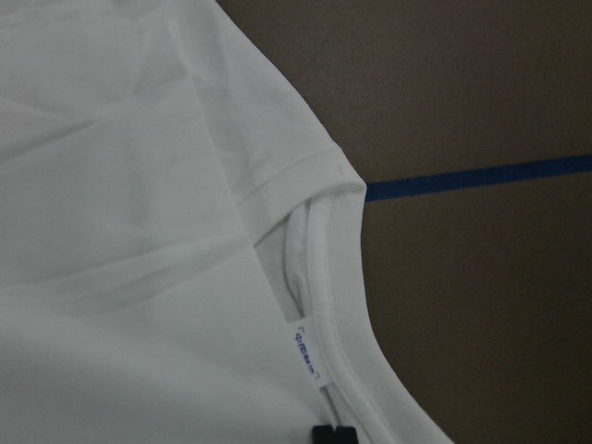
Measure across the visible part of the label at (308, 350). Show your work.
True size ≈ 3.0 cm
Endpoints: (298, 320), (320, 387)
Size in the image = √((320 − 298)² + (387 − 320)²) = 71 px
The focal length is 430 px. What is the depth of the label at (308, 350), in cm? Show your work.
Depth = focal length × true size / size in the image = 430 × 3.0 / 71 = 18.2 cm
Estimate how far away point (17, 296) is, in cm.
19.1
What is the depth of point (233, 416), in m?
0.18
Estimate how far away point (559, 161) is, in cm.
23.9
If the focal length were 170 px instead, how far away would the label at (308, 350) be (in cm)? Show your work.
Depth = focal length × true size / size in the image = 170 × 3.0 / 71 = 7.2 cm
